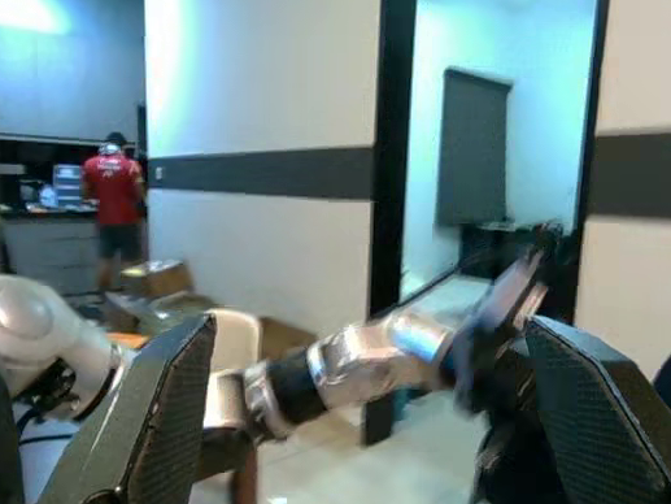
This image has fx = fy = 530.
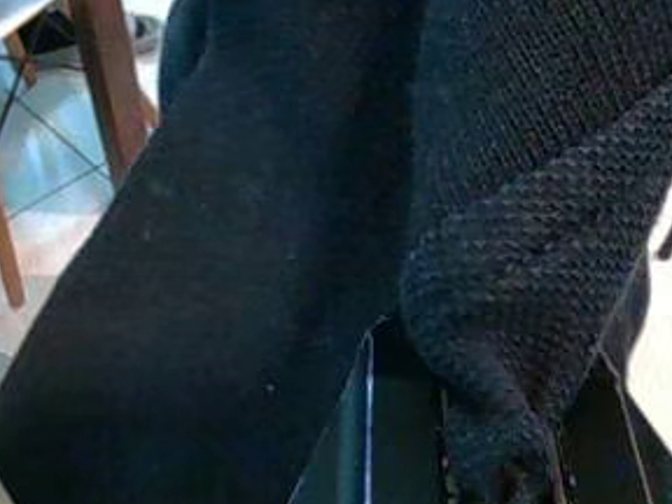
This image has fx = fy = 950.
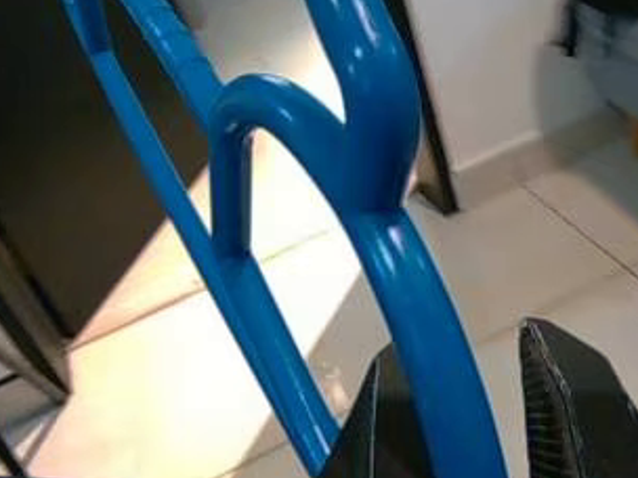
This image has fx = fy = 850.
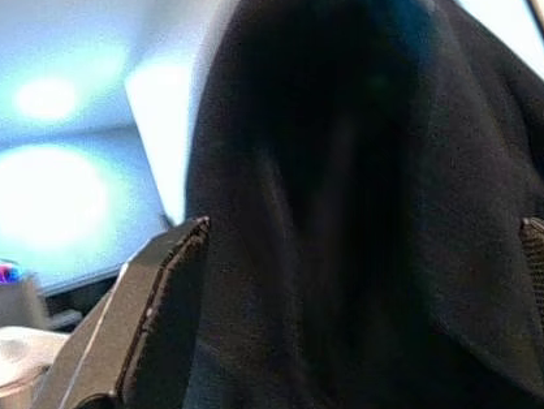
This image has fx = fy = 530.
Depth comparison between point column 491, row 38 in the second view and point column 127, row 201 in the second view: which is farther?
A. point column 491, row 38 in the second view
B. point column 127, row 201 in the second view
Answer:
B.
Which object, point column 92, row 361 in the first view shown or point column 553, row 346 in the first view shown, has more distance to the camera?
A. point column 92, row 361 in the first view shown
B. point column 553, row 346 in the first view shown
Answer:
A.
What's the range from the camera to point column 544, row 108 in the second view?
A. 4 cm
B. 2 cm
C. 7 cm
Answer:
C.
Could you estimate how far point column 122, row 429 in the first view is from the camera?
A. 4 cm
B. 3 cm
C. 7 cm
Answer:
C.
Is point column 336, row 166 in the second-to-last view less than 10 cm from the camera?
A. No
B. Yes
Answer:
B.
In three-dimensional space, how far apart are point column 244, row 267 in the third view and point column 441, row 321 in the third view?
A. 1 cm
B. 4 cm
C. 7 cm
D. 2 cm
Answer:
C.
